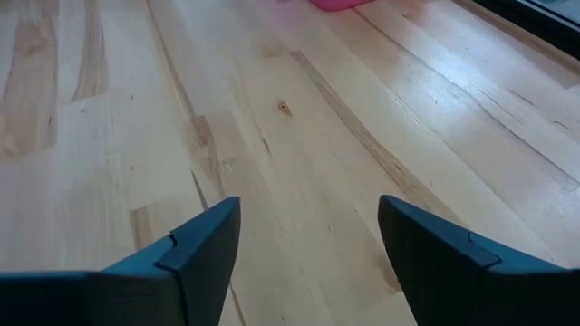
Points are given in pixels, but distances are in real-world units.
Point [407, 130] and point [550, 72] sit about 16 centimeters from each other.
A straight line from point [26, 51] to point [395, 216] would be 38 centimeters long.
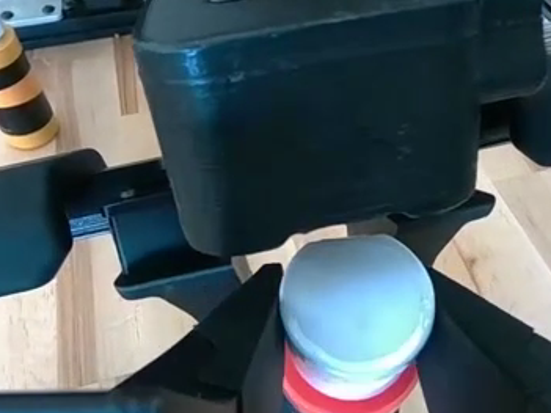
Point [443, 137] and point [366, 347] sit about 4 centimeters from each other.
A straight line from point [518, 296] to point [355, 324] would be 22 centimeters long.
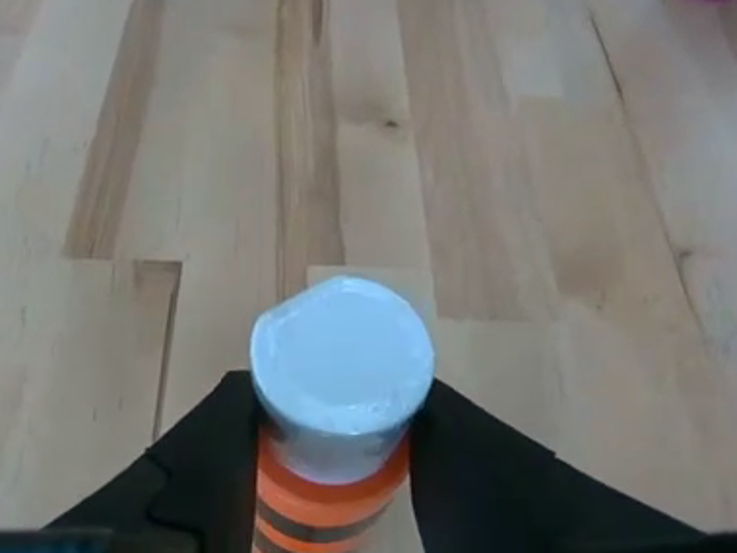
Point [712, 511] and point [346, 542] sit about 12 centimeters from each other.
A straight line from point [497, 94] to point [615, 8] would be 10 centimeters long.
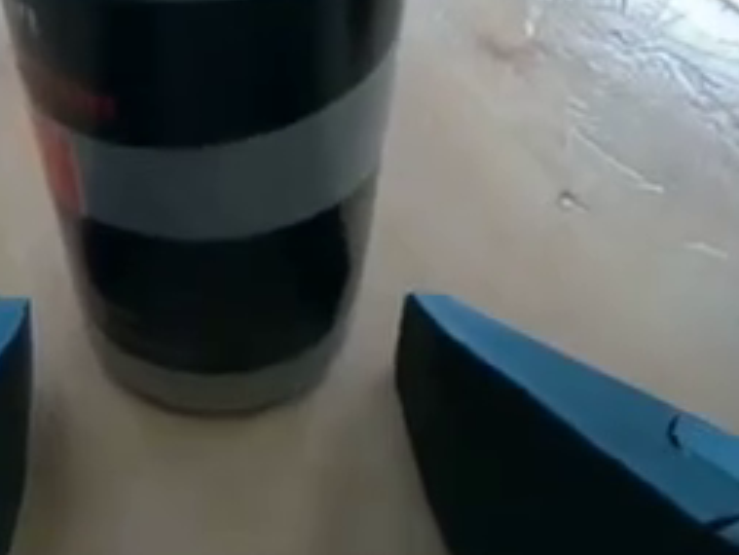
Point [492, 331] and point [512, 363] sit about 1 centimeter from each other.
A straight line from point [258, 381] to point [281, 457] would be 1 centimeter long.
